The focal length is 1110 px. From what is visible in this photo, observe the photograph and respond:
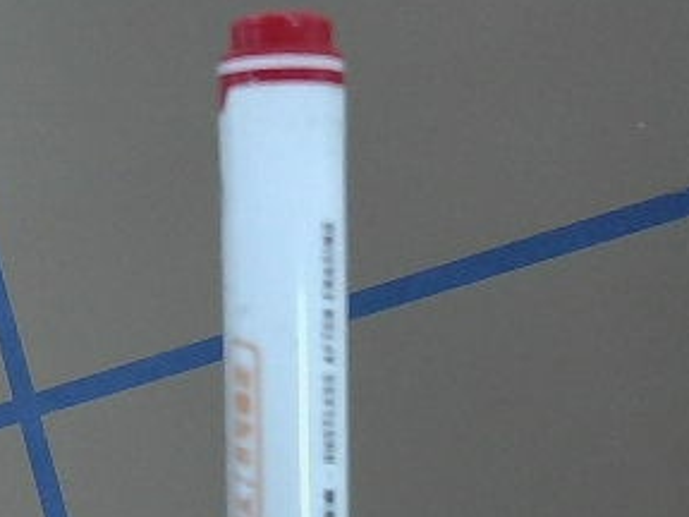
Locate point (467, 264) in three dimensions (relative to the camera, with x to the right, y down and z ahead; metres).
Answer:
(0.046, 0.002, 0.431)

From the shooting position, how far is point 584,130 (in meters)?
0.426

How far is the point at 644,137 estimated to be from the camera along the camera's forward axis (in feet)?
1.387

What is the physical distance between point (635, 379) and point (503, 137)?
10.1 cm

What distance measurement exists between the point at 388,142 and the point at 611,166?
0.082 meters

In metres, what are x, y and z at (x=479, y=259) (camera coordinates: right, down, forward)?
(0.051, 0.001, 0.430)

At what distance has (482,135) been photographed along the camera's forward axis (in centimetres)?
43.3

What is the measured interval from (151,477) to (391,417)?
4.00 inches

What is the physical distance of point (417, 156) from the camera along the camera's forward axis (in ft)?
1.431

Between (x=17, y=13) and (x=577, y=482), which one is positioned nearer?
(x=577, y=482)

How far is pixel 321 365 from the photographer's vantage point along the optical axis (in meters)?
0.124

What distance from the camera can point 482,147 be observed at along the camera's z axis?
0.433 meters

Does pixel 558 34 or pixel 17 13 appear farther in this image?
pixel 17 13

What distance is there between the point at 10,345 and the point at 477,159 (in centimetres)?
20.8

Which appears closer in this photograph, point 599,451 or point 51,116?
point 599,451

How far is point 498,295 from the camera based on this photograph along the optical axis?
1.406 feet

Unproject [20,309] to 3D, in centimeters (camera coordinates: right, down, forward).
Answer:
(-13.8, 2.2, 46.1)

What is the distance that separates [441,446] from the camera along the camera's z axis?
42.9 centimetres

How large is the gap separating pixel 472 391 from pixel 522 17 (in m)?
0.142

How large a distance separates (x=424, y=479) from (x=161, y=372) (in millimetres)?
114

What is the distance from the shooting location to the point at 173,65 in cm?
45.5
